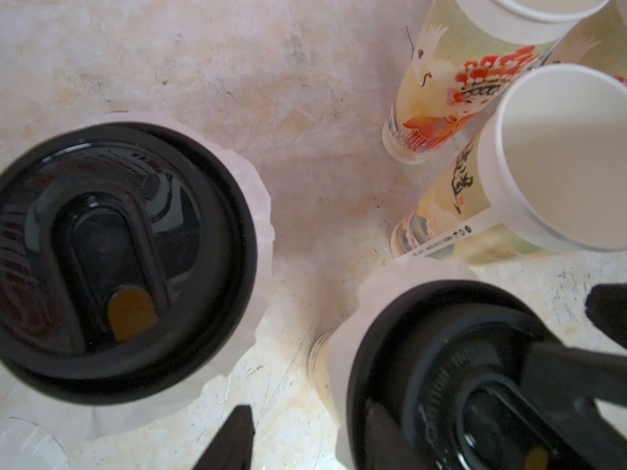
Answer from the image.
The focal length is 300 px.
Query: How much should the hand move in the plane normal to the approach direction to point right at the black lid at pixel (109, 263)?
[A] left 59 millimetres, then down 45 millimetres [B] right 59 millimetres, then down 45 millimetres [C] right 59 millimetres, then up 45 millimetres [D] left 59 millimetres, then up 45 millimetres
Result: [D]
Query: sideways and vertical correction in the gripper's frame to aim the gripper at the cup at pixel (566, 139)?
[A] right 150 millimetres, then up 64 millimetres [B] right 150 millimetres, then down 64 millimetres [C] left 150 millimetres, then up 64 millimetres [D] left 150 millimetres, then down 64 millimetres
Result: [A]
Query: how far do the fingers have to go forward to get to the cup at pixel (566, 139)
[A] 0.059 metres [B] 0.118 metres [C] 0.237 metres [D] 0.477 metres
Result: [B]
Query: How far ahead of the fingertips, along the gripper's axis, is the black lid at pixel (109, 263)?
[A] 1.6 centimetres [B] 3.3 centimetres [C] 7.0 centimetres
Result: [A]
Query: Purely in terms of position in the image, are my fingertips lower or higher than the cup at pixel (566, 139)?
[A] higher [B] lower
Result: [B]
